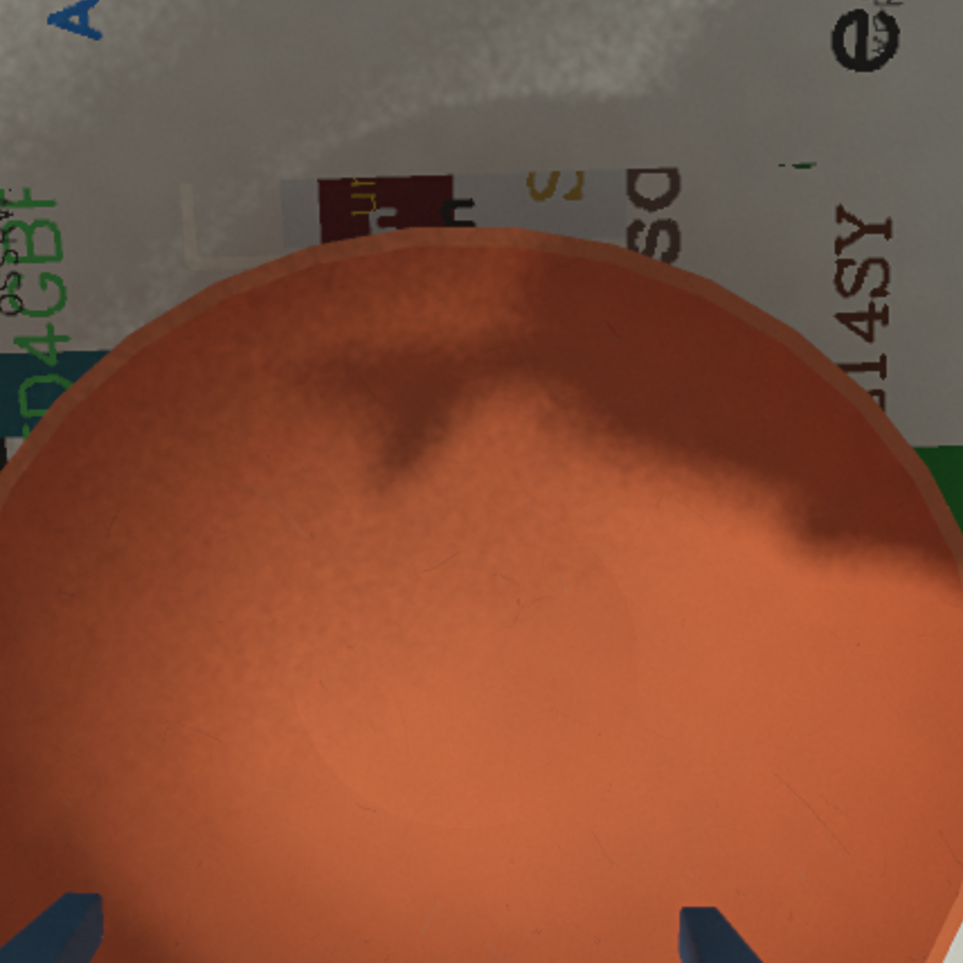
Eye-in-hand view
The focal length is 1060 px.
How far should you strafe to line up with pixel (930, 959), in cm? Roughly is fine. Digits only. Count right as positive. 9
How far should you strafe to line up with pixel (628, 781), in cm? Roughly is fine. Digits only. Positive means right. 5
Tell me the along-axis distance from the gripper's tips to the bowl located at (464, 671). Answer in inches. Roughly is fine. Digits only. 4
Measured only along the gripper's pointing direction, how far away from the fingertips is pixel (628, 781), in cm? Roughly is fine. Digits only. 10
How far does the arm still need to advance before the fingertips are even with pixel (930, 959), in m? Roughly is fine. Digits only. 0.05
